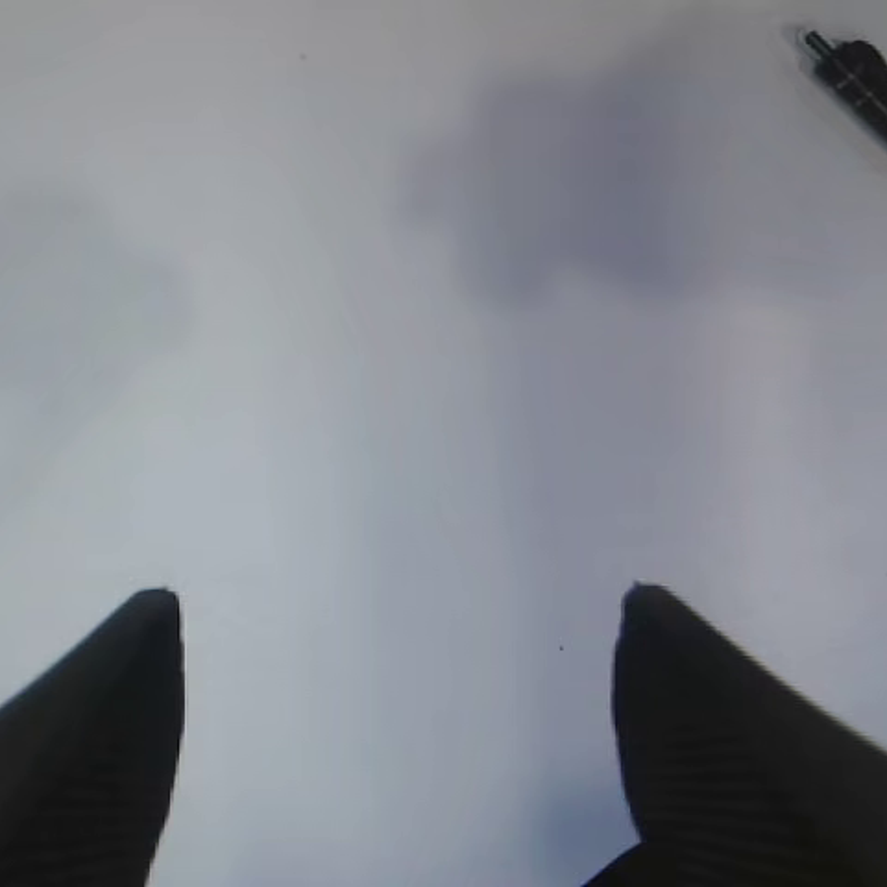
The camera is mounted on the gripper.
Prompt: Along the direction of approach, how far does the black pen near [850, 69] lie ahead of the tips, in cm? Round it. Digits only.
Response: 19

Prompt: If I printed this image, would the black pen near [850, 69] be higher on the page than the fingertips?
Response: yes

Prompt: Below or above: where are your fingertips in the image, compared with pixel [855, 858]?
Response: above

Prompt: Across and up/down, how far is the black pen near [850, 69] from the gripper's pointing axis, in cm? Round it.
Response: right: 14, up: 7

